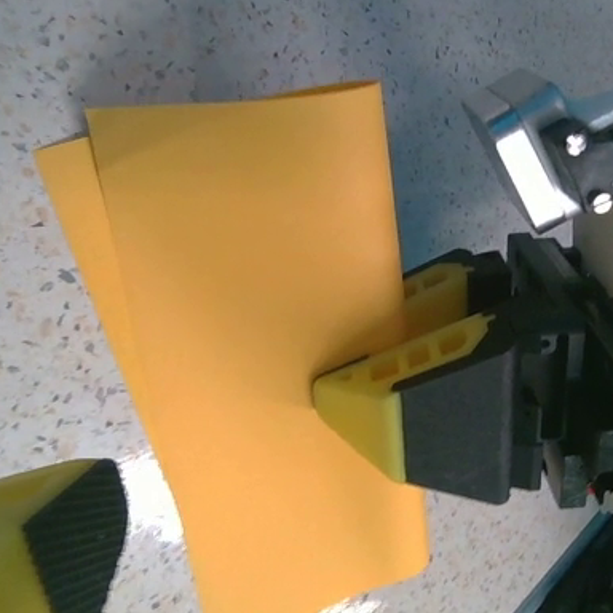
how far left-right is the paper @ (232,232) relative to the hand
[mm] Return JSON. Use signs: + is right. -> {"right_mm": -43}
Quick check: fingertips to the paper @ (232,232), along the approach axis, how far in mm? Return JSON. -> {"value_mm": 100}
